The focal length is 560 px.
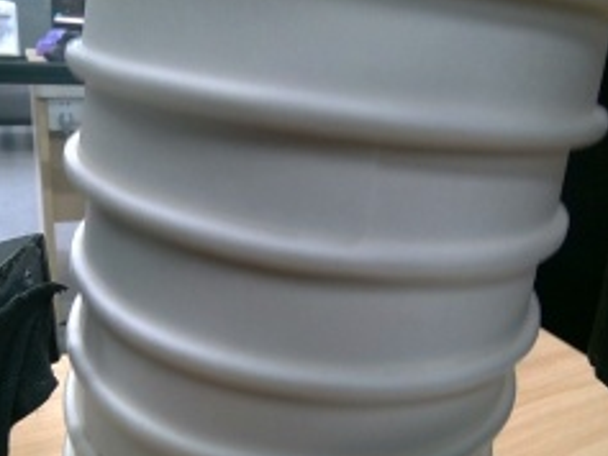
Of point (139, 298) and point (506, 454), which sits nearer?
point (139, 298)

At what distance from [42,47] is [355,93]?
1739 mm

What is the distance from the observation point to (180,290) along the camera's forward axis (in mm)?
59

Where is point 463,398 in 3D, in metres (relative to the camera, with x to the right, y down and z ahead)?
(0.018, 0.020, 0.065)

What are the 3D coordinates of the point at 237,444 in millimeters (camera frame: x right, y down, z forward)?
(-8, 24, 61)

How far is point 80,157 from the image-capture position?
0.226 ft

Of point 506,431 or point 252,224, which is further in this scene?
point 506,431

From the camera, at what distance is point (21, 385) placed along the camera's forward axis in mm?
77

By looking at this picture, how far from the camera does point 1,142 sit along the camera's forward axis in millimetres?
3401

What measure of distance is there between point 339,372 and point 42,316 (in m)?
0.050

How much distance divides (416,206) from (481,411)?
0.029m

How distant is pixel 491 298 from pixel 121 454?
0.049m

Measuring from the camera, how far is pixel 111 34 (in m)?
0.060

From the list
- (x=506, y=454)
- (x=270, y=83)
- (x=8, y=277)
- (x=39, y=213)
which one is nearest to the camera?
(x=270, y=83)

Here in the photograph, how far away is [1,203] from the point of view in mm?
2494

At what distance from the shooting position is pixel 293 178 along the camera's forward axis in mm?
54

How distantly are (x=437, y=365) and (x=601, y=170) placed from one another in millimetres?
1397

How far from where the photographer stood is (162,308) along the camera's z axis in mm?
61

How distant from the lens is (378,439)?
61 mm

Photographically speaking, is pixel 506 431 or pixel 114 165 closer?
pixel 114 165

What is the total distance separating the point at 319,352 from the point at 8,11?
4970mm

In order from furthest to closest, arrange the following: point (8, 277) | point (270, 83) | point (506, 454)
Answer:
point (506, 454) > point (8, 277) > point (270, 83)

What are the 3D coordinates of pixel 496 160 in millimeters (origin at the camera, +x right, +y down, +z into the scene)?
(19, -7, 57)
